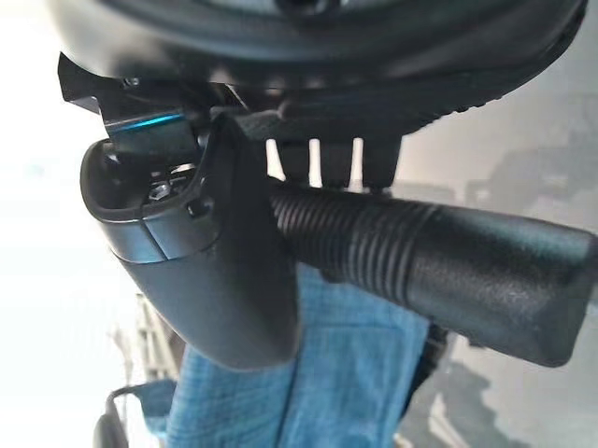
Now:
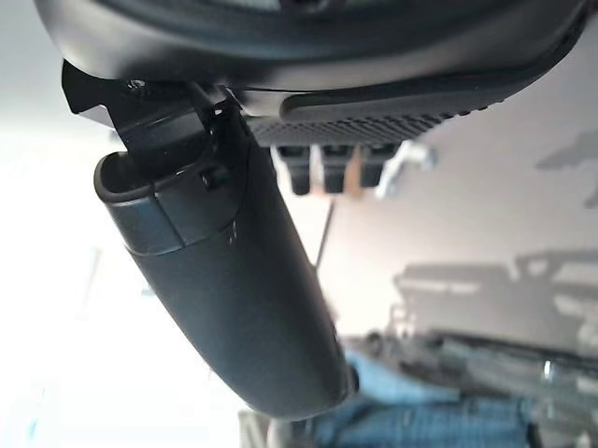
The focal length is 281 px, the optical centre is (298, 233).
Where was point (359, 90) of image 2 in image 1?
on the gripper
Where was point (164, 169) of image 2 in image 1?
on the gripper
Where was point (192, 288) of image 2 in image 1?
on the gripper
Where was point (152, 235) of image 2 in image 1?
on the gripper
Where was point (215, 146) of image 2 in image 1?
on the gripper
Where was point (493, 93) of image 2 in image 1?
on the gripper
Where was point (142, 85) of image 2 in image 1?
on the gripper
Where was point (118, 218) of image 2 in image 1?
on the gripper
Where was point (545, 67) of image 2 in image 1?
on the gripper
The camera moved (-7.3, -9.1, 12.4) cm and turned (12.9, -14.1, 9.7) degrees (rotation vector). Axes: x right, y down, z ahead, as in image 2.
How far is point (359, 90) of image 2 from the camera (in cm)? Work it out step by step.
In image 1: it moves with the camera, so can't triangulate
Estimated depth: about 6.7 cm
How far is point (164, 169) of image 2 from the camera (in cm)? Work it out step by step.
In image 1: it moves with the camera, so can't triangulate
Estimated depth: about 6.0 cm
